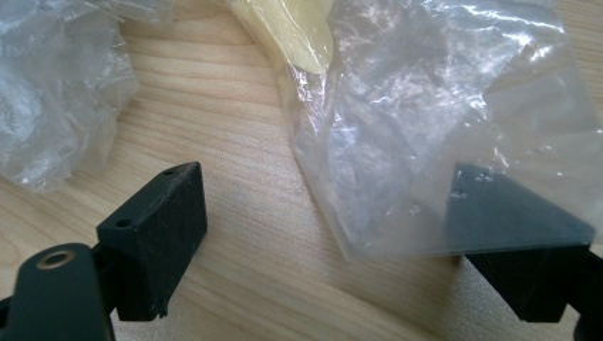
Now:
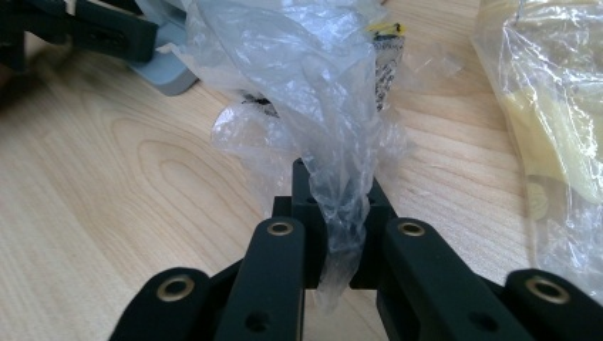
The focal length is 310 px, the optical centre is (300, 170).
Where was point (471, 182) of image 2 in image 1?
[206, 98]
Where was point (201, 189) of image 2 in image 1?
out of view
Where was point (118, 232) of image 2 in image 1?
out of view
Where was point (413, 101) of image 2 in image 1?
[156, 29]
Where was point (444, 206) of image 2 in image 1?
[177, 127]
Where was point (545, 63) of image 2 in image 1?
out of view
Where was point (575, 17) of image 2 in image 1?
out of view
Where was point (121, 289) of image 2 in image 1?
out of view
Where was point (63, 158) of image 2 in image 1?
out of view
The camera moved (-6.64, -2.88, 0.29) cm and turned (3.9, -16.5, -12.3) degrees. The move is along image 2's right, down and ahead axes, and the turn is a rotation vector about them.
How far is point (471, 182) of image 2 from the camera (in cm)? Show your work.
In image 1: (206, 98)
Lens distortion: small
Corrected for the turn = (206, 98) rotated by (-3.9, 16.5, 12.3) degrees = (312, 114)
Shift in x = 312 - 471 = -159 px
Pixels from centre = 312 - 300 = 12 px
Depth = (focal length × move right - pixels from centre × move ahead) / shift = (310 × (-6.64) - 12 × 0.29) / (-159) = (-2058.4 - 3.48) / (-159) = -2061.88 / (-159) = 13.0 cm
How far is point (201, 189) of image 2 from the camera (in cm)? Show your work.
In image 1: out of view, so can't triangulate
Estimated depth ≈ 14.6 cm
